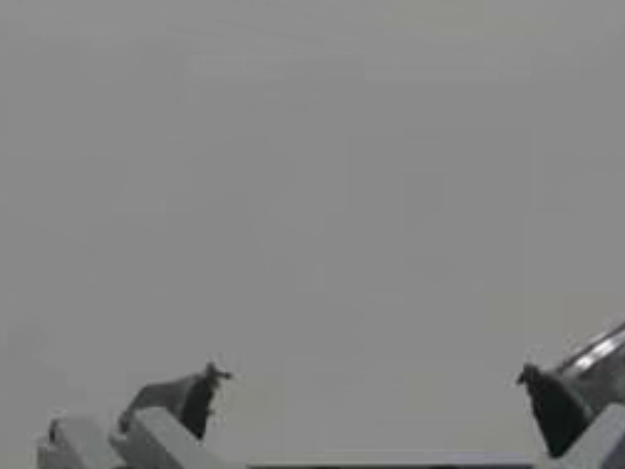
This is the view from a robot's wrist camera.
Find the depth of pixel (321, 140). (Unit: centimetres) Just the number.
74.3
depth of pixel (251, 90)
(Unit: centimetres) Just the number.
74.0
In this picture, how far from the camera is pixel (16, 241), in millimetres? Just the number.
706
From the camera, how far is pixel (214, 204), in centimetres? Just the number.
72.6
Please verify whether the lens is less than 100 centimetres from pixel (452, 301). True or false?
True
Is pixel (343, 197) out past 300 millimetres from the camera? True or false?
True
